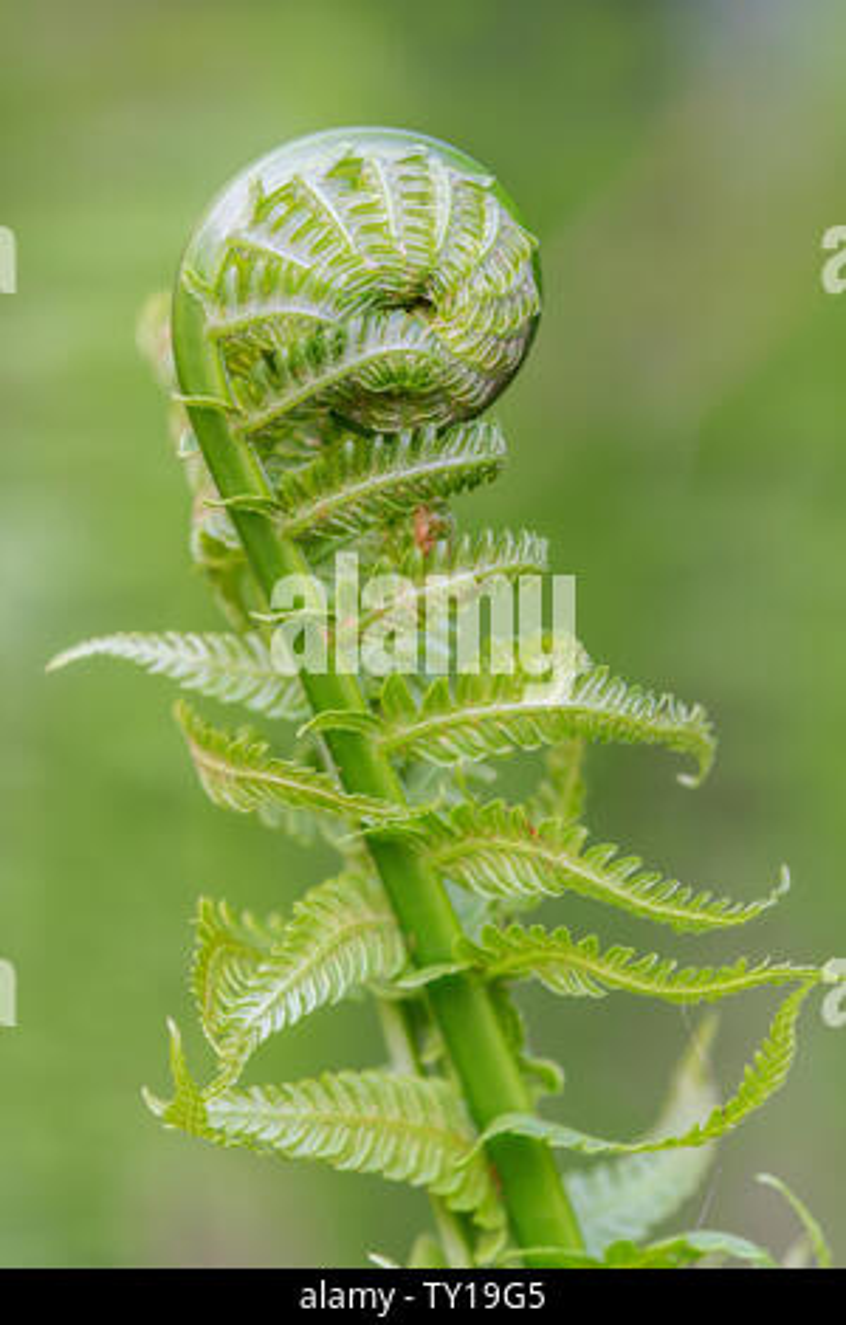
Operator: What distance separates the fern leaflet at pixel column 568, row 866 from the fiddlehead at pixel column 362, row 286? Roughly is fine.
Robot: 0.06 m.
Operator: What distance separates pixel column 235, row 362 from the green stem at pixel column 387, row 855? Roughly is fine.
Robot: 0.06 m.
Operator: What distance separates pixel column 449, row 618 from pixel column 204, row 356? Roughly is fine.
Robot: 0.04 m.
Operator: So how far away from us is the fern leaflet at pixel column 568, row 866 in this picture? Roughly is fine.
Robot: 0.25 m.
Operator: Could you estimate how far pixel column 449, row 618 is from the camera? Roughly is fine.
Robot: 0.26 m.
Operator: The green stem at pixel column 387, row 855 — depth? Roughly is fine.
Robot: 0.25 m.
